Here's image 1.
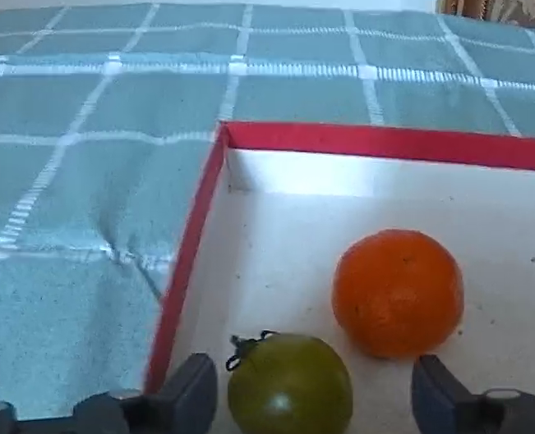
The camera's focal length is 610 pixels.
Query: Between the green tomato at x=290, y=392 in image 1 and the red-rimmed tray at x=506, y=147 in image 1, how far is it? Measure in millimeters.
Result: It's about 180 mm.
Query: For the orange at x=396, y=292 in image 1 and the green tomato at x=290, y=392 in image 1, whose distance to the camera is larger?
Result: The orange, it's more distant.
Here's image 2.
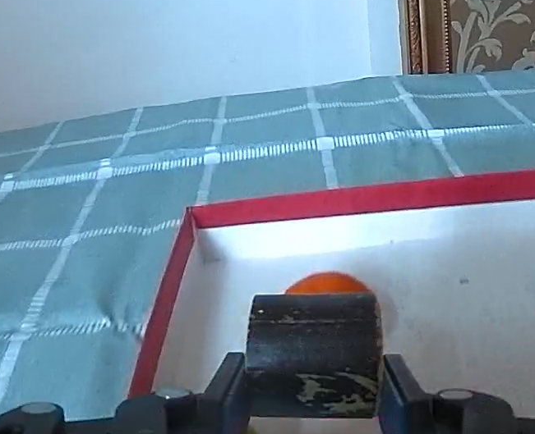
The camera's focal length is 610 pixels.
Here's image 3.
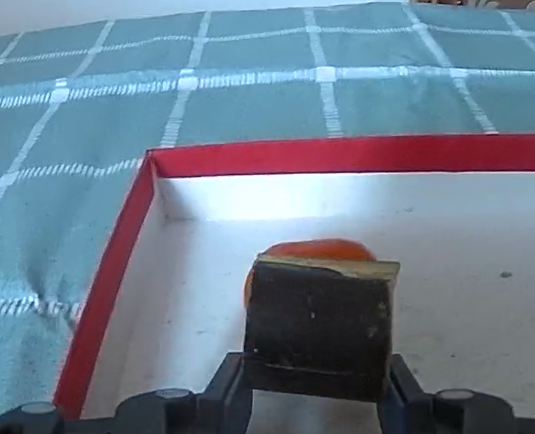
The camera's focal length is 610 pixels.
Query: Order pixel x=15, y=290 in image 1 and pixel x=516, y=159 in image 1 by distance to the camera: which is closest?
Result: Pixel x=15, y=290 in image 1 is the nearer one.
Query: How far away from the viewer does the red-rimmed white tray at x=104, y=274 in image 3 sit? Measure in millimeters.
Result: Depth: 193 mm.
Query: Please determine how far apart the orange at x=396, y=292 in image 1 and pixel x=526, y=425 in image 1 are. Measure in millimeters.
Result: Close to 98 mm.
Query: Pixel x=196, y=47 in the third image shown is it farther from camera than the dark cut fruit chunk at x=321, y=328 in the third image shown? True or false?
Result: True
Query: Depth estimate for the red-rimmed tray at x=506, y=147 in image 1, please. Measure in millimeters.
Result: That's 274 mm.
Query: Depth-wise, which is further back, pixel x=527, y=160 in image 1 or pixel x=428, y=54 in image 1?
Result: Pixel x=428, y=54 in image 1, I'd say.
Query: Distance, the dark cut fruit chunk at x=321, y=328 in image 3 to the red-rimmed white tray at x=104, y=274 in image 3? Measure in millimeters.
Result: Close to 89 mm.
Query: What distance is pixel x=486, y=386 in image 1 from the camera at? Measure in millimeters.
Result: It's about 191 mm away.
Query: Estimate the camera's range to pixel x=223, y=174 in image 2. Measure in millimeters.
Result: About 460 mm.
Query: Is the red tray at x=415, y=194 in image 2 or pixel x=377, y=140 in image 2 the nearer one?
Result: Pretty sure it's the red tray at x=415, y=194 in image 2.
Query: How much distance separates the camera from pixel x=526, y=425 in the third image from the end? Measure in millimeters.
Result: Looks like 86 mm.
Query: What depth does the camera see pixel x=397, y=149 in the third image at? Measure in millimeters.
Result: The camera is 250 mm from pixel x=397, y=149 in the third image.
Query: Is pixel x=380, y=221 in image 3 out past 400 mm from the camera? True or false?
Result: False
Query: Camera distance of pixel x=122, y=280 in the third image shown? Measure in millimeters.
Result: I'd say 206 mm.
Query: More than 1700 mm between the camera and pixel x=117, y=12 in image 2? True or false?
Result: False
